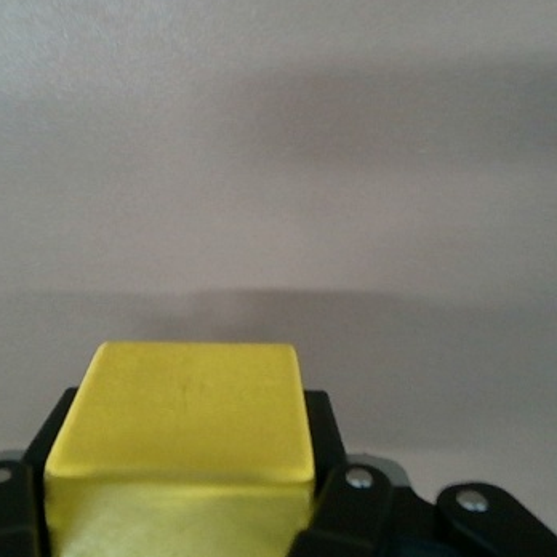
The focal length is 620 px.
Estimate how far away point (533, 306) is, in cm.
19.5
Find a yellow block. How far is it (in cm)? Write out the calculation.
Pixel: (181, 472)
Opposite edges: (47, 461), (311, 461)
Apparent span = 311 - 47 = 264 px
True span ≈ 4.8 cm
Distance = focal length * true span / apparent span = 620 * 4.8 / 264 = 11.3 cm
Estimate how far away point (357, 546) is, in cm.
9.0
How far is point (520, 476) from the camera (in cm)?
21.0
